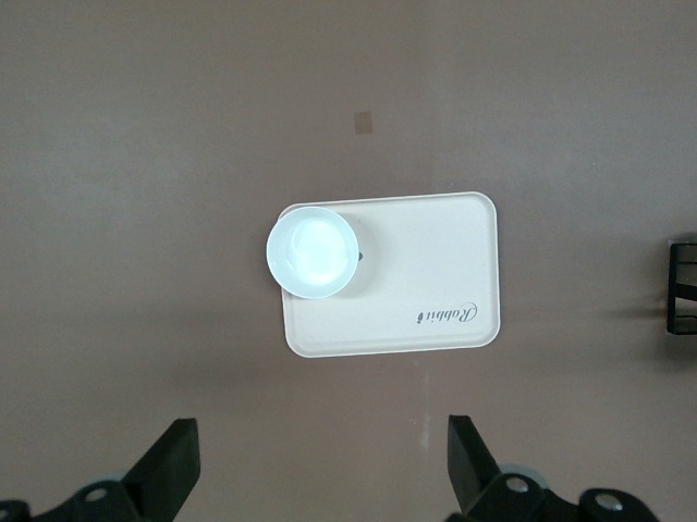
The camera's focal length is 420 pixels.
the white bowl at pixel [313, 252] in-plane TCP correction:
left: 4 cm / up: 4 cm
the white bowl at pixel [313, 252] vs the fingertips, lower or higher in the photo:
higher
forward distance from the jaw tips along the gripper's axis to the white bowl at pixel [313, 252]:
42 cm
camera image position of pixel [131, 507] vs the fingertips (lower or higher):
lower
